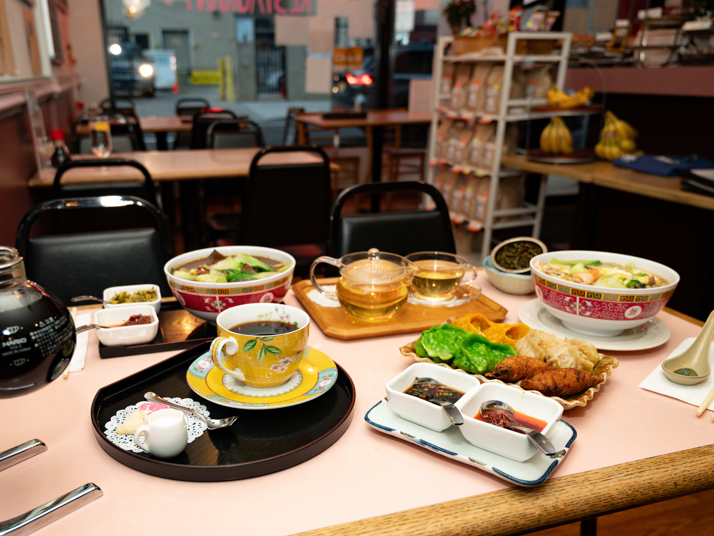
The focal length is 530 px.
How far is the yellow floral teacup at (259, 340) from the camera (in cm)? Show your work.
Opposite edges: (210, 346), (307, 346)
Physical size ≈ 12.9 cm
Size in pixels = 307 - 210 = 97 px
Depth = focal length * physical size / size in pixels = 530 * 12.9 / 97 = 70.5 cm
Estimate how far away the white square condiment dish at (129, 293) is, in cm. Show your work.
Opposite edges: (103, 294), (162, 299)
Physical size ≈ 11.9 cm
Size in pixels = sqrt((162 - 103)^2 + (299 - 294)^2) = 59 px
Depth = focal length * physical size / size in pixels = 530 * 11.9 / 59 = 106.9 cm
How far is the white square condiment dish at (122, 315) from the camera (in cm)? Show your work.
Opposite edges: (95, 329), (158, 324)
Physical size ≈ 10.7 cm
Size in pixels = sqrt((158 - 95)^2 + (329 - 324)^2) = 63 px
Depth = focal length * physical size / size in pixels = 530 * 10.7 / 63 = 90.0 cm
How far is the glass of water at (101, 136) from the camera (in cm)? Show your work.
Opposite edges: (98, 115), (103, 157)
Physical size ≈ 23.2 cm
Size in pixels = sqrt((103 - 98)^2 + (157 - 115)^2) = 42 px
Depth = focal length * physical size / size in pixels = 530 * 23.2 / 42 = 292.8 cm
